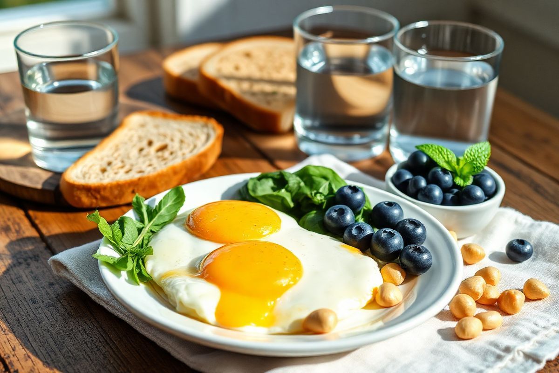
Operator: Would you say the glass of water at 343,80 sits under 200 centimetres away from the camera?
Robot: yes
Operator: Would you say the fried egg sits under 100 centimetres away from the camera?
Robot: yes
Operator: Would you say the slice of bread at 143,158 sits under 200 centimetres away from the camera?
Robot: yes
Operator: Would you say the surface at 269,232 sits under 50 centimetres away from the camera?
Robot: no
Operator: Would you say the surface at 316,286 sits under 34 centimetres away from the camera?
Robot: no
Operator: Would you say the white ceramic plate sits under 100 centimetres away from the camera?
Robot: yes
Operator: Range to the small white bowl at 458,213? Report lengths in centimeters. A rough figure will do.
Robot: 69 centimetres
